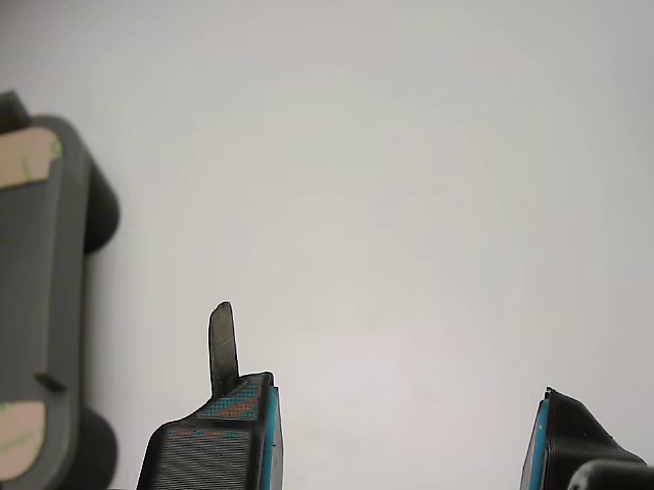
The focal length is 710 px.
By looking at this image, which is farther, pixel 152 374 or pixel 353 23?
pixel 353 23

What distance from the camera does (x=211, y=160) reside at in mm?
334

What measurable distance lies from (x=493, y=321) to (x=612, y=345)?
54mm

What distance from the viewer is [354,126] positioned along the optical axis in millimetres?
336

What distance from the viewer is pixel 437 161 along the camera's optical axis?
1.061ft

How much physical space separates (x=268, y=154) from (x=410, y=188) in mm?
70

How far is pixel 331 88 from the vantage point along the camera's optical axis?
347 millimetres

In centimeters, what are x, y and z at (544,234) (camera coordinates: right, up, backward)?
(9.1, 1.2, -30.2)

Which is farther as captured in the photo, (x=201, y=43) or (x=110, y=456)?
(x=201, y=43)

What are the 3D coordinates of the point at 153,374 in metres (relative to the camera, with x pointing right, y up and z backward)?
(-0.079, -0.048, -0.290)

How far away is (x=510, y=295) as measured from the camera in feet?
0.955

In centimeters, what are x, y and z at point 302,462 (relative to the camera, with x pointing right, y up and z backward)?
(-1.4, -7.9, -26.7)

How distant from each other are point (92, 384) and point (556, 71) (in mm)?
276

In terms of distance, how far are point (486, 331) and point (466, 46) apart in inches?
6.25

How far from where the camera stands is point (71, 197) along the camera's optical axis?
0.862 ft

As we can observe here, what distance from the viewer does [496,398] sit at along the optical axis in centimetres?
27.1

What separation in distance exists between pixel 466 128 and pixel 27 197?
0.678ft

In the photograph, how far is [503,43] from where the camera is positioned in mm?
353

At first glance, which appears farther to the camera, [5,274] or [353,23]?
[353,23]

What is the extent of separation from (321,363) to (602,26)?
0.248 m

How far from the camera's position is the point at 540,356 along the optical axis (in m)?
0.277
